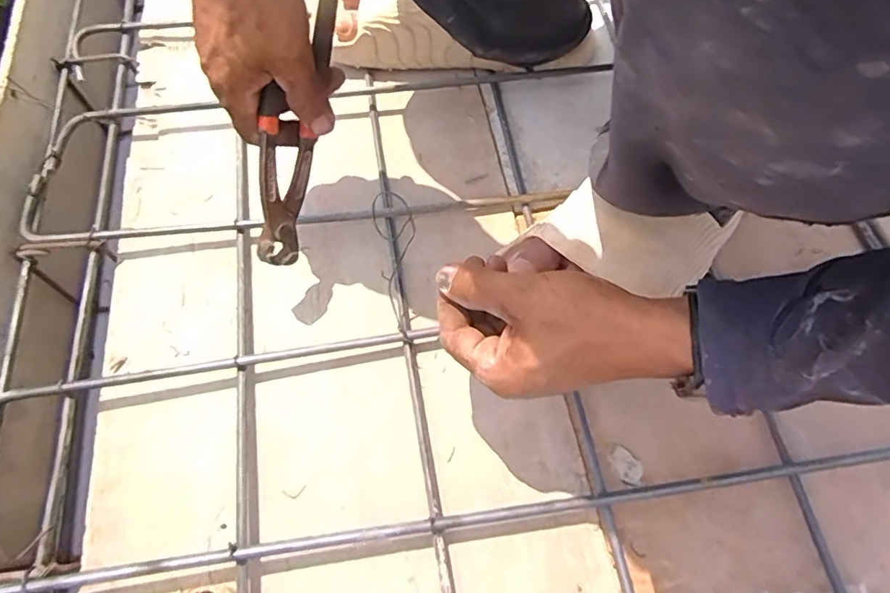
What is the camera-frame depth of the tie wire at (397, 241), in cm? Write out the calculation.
Edge pixels: (384, 189), (410, 330)
Real size across the view ≈ 12.0 cm
Size in the image = sqrt((410 - 384)^2 + (330 - 189)^2) = 143 px
Focal length ≈ 560 px
Depth = focal length * real size / size in the image = 560 * 12.0 / 143 = 47.0 cm
